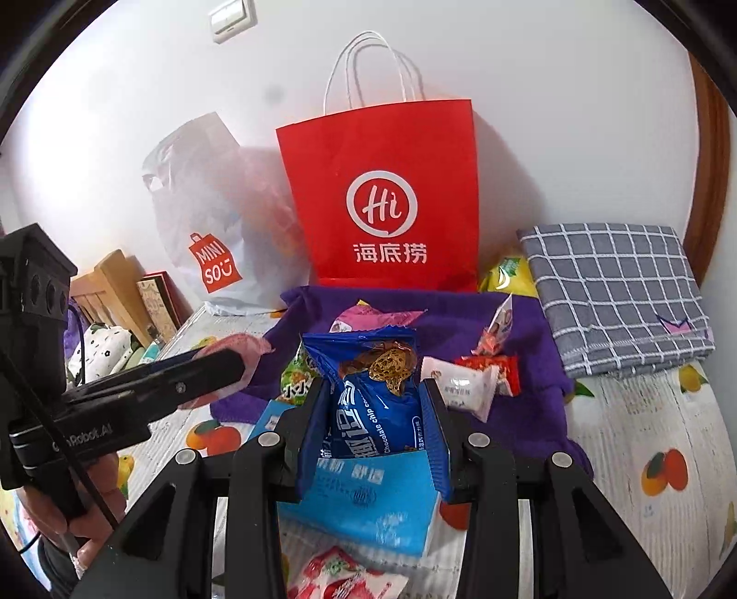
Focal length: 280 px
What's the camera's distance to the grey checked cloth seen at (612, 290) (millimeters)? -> around 285 millimetres
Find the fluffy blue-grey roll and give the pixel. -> no fluffy blue-grey roll visible
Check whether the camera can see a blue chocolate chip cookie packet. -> yes
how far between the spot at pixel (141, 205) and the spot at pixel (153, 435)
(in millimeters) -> around 616 millimetres
